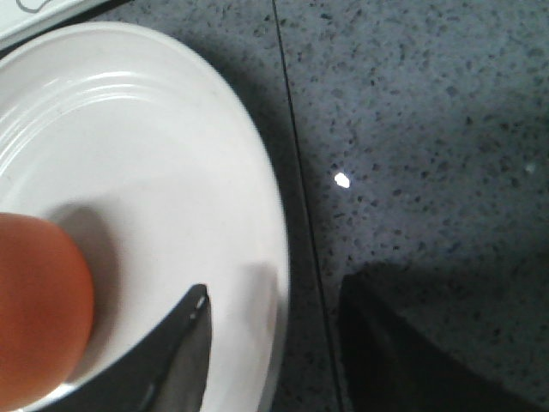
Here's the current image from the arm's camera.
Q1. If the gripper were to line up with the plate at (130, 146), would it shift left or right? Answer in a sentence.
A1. Horizontally, the plate at (130, 146) is offset from the gripper to the left.

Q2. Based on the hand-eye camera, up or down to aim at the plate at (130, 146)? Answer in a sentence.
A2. In the gripper's camera frame, the direction toward the plate at (130, 146) is up.

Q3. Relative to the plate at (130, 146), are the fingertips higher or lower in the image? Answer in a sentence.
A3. The fingertips are lower in the image.

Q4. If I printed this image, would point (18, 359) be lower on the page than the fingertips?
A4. Yes.

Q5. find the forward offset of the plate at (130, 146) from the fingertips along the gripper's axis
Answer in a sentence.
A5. Looking down the gripper's axis, the fingertips are behind the plate at (130, 146) by 74 mm.

